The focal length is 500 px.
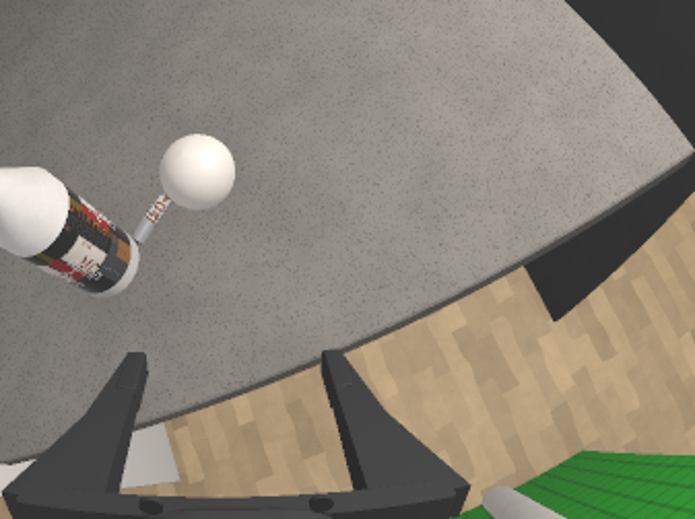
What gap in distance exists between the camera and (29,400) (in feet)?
1.306

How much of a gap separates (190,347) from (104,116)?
294 millimetres

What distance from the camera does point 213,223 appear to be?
436 mm

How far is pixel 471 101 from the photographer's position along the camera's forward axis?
1.449ft

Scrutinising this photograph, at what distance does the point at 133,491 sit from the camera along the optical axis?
3.854 ft

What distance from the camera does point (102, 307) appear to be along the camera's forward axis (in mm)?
422

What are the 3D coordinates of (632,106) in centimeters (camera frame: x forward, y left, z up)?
(41.7, -28.0, 13.3)

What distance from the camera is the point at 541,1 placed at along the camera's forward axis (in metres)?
0.471

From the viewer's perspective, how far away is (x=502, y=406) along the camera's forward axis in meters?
1.152

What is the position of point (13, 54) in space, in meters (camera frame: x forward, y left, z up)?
(0.579, 0.488, 0.302)

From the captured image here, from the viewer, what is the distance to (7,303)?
43.6 centimetres

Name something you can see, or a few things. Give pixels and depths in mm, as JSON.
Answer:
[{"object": "bottle", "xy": [50, 225], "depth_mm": 312}, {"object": "battery", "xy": [151, 219], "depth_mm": 432}, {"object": "ball", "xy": [196, 171], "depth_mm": 386}]
